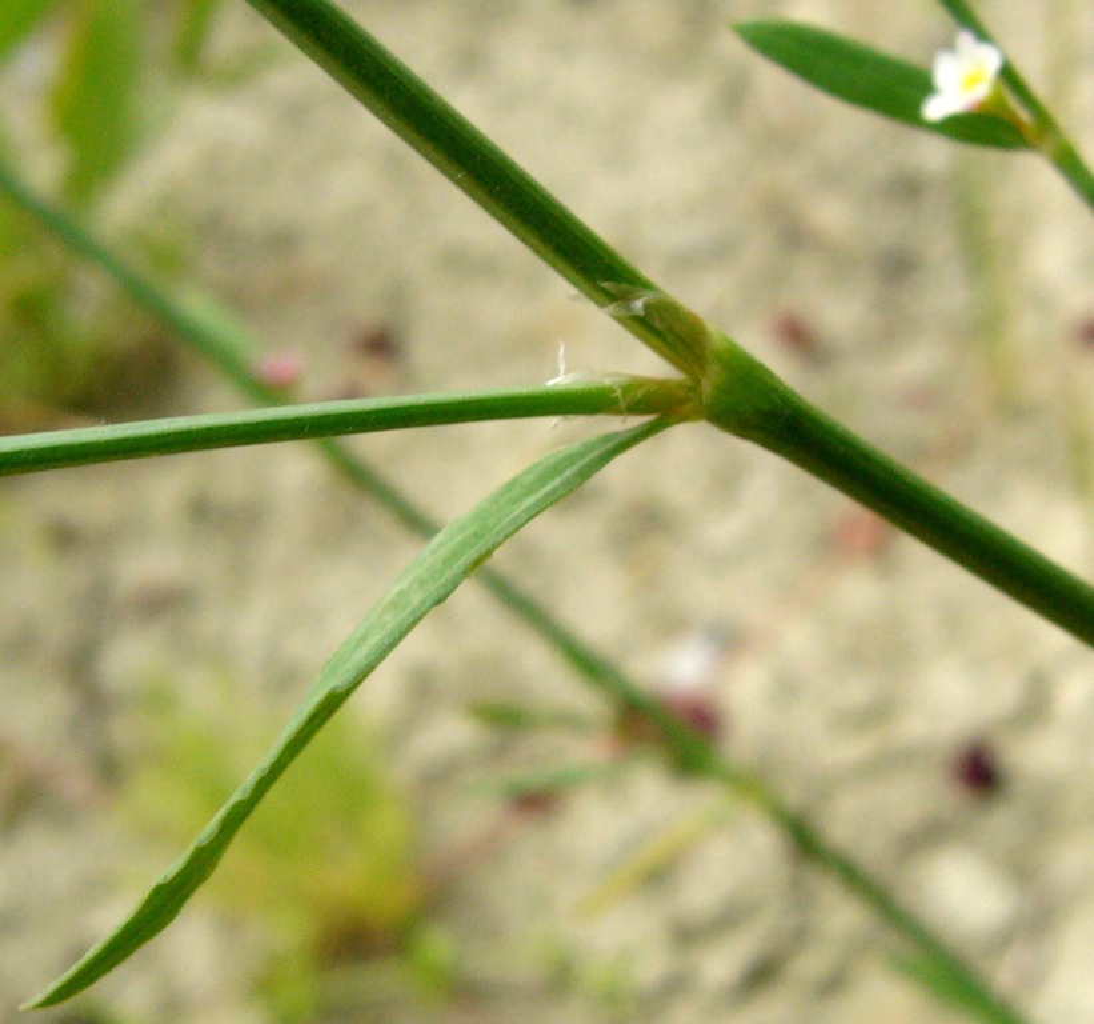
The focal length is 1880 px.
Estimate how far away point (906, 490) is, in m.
0.057
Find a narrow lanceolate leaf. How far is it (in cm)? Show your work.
Position in the image: (352, 671)
Edge pixels: (32, 1007), (656, 420)
Span in pixels = √((656 - 32)² + (1007 - 420)²) = 857 px
True span ≈ 2.5 cm
Depth = focal length × true span / span in pixels = 1880 × 2.5 / 857 = 5.5 cm
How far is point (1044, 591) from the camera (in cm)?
5.8
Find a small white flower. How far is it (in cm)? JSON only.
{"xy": [962, 78], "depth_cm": 7.3}
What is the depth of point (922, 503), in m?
0.057
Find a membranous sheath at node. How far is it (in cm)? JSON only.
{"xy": [665, 326], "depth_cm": 5.6}
